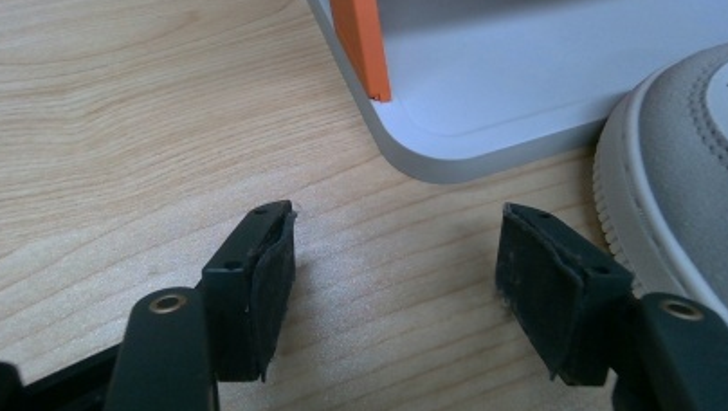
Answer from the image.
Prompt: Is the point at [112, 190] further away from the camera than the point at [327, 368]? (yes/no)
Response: Yes

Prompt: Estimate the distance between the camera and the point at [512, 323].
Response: About 4.0 in from the camera.

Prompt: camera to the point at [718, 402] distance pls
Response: 1.8 in from the camera.

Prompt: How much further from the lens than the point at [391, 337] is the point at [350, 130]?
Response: My estimate is 1.4 in.

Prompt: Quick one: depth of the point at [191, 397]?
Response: Approximately 1.9 in.

